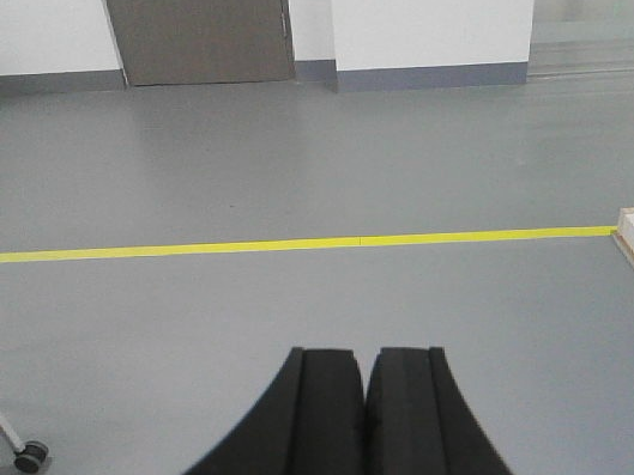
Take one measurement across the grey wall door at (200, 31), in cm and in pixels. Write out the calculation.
Actual size ~ 92.7 cm
Opposite edges: (113, 31), (290, 31)
Apparent size = 290 - 113 = 177 px
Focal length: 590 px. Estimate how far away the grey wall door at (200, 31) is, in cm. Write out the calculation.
Depth = focal length * actual size / apparent size = 590 * 92.7 / 177 = 309.0 cm
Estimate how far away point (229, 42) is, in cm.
314.4
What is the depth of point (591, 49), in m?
3.076
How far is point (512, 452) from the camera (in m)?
1.143
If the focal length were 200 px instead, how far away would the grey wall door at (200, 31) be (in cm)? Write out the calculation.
Depth = focal length * actual size / apparent size = 200 * 92.7 / 177 = 104.7 cm
